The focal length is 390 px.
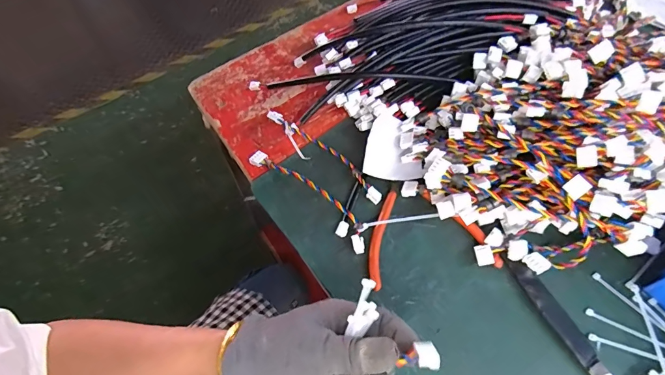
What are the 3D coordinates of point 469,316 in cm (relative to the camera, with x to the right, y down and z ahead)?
(12.2, 11.5, 35.0)

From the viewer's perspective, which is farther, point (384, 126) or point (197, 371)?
point (384, 126)

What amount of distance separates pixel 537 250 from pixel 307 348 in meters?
0.225

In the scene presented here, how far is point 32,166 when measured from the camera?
134.8 centimetres

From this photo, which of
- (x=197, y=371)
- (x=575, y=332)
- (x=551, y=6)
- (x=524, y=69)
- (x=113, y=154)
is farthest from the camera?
(x=113, y=154)

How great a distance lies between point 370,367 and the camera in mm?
270

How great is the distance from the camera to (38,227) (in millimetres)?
1235

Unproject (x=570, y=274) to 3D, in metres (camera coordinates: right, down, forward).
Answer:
(0.218, 0.079, 0.363)

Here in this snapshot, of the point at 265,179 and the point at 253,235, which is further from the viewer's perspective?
the point at 253,235

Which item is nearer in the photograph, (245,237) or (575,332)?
(575,332)

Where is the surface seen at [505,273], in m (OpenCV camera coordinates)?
(0.159, 0.079, 0.363)

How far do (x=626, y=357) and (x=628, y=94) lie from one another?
0.724 ft

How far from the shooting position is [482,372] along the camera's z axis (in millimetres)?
332

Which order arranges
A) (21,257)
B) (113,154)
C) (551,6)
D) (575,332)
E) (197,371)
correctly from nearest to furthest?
(197,371)
(575,332)
(551,6)
(21,257)
(113,154)

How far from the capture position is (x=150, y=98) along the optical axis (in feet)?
5.139

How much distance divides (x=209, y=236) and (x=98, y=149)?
56.1 centimetres

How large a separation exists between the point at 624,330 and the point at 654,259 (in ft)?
0.267

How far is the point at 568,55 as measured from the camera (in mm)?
388

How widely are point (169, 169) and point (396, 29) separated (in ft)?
3.680

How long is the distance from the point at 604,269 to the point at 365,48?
0.334 metres

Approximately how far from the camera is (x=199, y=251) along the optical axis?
1.227m

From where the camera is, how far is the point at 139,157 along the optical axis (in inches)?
55.13

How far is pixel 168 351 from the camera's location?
30.4cm
